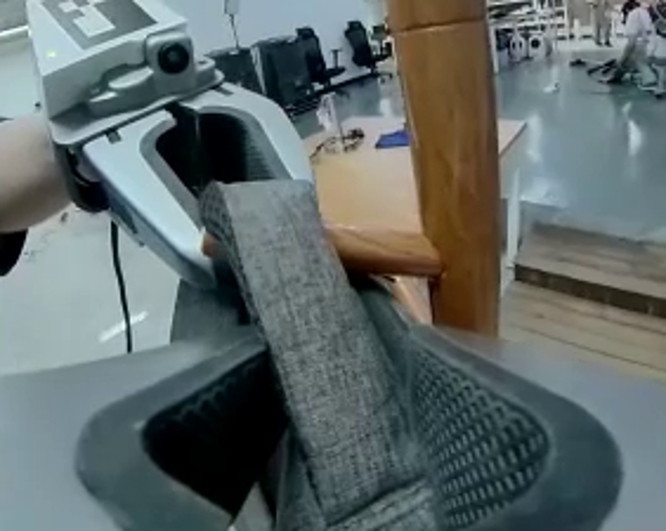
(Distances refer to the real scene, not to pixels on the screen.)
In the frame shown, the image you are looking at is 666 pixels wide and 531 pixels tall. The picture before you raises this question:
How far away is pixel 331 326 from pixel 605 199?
2197 mm

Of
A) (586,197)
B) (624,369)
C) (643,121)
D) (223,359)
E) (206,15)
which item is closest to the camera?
(223,359)

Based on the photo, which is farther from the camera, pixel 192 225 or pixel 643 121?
pixel 643 121

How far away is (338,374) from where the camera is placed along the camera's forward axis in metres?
0.11

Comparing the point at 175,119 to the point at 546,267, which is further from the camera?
the point at 546,267

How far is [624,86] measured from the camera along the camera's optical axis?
2.76 metres

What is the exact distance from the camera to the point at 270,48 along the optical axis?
3933mm

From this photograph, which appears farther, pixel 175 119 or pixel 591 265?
pixel 591 265

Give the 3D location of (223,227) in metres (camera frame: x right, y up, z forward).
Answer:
(-0.035, 0.011, 0.113)

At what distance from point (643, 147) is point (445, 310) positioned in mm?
2860

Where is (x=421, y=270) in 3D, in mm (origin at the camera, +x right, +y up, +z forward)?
(34, -3, 139)

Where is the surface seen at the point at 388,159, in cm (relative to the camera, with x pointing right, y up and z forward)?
(21.1, 39.7, 129.7)

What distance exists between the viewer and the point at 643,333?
3.871 feet

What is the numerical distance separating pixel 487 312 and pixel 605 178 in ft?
7.71

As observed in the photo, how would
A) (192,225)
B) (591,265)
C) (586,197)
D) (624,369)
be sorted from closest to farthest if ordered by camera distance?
(192,225), (624,369), (591,265), (586,197)

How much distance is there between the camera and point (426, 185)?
0.413 feet

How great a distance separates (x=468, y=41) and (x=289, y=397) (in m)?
0.12

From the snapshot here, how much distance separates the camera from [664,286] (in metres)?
1.18

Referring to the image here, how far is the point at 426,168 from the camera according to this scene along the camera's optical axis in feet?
0.39

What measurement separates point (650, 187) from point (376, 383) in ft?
7.81

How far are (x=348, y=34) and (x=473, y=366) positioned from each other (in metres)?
6.03

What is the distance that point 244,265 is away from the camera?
108 millimetres

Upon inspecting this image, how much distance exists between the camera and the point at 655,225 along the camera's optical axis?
4.598 feet
